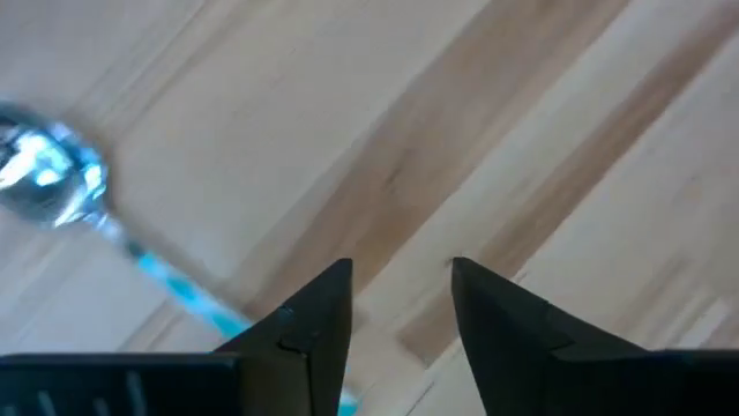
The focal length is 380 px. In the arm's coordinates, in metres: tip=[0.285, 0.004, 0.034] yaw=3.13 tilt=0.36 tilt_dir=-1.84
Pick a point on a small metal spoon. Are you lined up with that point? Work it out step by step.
Small metal spoon: pixel (52, 166)
Going straight down, the gripper lands at: (387, 258)
Offset right in the image ~ -0.119 m
Offset up in the image ~ 0.036 m
Image right, in the arm's axes = (cos(yaw), sin(yaw)) = (cos(3.13), sin(3.13)) = (-1.000, 0.012)
Image up, in the arm's axes = (-sin(yaw), cos(yaw)) = (-0.012, -1.000)
Move = offset right * image right + offset up * image up = -0.119 * (-1.000, 0.012) + 0.036 * (-0.012, -1.000) = (0.119, -0.037) m
Goal = tip + move = (0.285, 0.004) + (0.119, -0.037) = (0.404, -0.033) m
Length of the move = sqrt(0.119**2 + (-0.037)**2) = 0.125 m
Lined up (within 0.02 m)? 0.125 >= 0.02, so no
